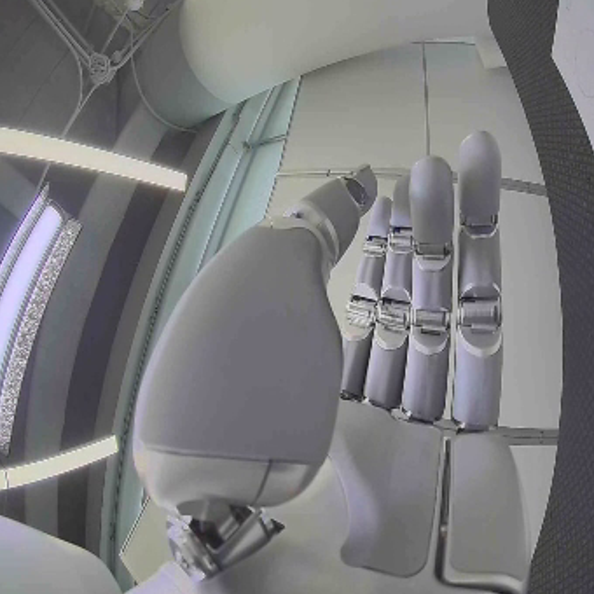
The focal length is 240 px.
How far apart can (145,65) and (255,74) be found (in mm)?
958

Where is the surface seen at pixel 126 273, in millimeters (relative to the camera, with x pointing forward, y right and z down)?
(1716, -1428, -120)

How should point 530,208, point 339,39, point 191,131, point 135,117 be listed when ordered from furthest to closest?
1. point 191,131
2. point 135,117
3. point 339,39
4. point 530,208

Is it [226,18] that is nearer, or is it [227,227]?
[226,18]

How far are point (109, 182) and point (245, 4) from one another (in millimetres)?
1448

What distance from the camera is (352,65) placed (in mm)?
1381

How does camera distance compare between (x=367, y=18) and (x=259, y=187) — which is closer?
(x=367, y=18)

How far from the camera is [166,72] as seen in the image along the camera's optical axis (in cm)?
128.4

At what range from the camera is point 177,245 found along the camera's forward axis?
5.677 ft

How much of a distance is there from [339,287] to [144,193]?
179.9 cm

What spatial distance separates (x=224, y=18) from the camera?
3.101 ft

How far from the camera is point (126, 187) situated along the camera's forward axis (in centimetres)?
162.0

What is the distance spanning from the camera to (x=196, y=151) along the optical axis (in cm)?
176.1

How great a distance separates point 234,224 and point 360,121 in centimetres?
110.0

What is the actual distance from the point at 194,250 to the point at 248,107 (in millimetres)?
1172

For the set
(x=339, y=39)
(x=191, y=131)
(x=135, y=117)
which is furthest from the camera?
(x=191, y=131)

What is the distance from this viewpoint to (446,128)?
971 mm

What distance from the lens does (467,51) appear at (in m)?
0.97

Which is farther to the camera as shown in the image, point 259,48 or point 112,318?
point 112,318

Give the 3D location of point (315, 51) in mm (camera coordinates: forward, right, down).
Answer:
(1026, 80, -1083)

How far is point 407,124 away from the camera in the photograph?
3.539ft

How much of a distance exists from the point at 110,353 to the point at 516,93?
10.668 feet

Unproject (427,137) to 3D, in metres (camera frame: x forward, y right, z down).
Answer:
(1.011, 0.683, -0.668)
